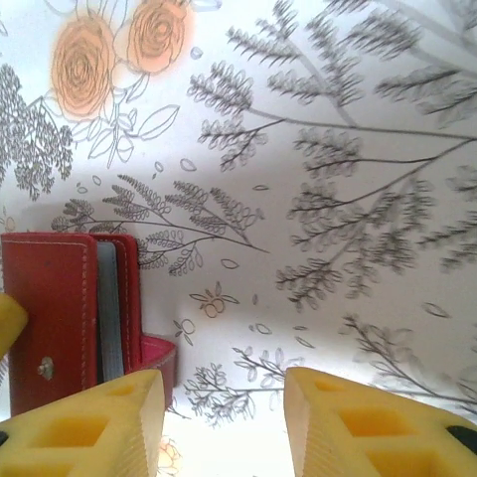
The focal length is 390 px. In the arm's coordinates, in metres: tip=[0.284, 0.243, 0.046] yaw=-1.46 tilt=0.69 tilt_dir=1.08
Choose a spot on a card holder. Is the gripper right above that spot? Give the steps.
Card holder: pixel (59, 318)
Going straight down, the gripper lands at: (284, 345)
Error right in the image ~ -0.081 m
Error up in the image ~ 0.002 m
Image right, in the arm's axes = (cos(yaw), sin(yaw)) = (cos(-1.46), sin(-1.46)) = (0.111, -0.994)
Image up, in the arm's axes = (-sin(yaw), cos(yaw)) = (0.994, 0.111)
Move = error right * image right + error up * image up = -0.081 * (0.111, -0.994) + 0.002 * (0.994, 0.111) = (-0.007, 0.081) m
Goal = tip + move = (0.284, 0.243) + (-0.007, 0.081) = (0.277, 0.324) m
Length of the move = sqrt((-0.007)**2 + 0.081**2) = 0.081 m
Lined up (within 0.02 m)? 0.081 >= 0.02, so no
